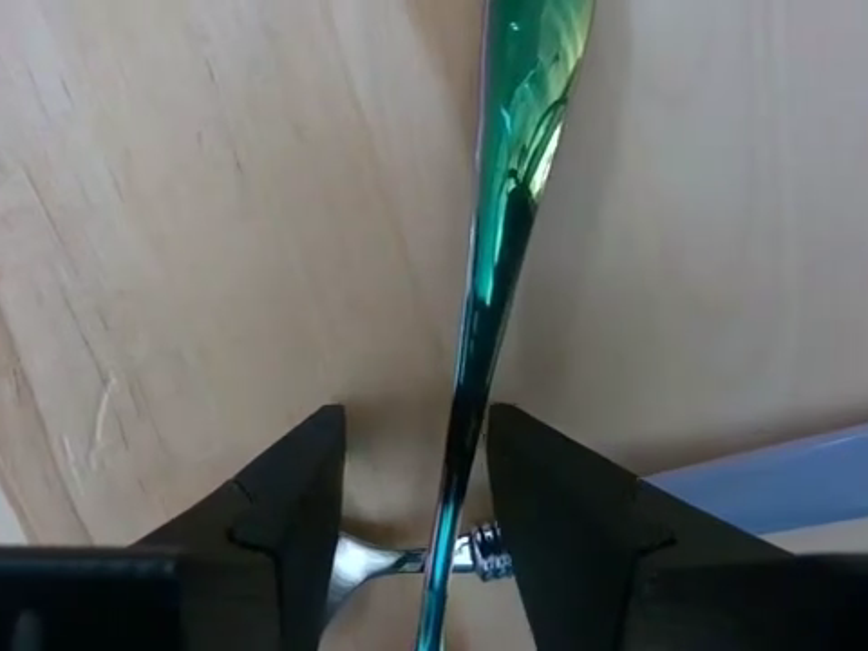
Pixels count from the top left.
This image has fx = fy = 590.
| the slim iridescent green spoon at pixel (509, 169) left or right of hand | right |
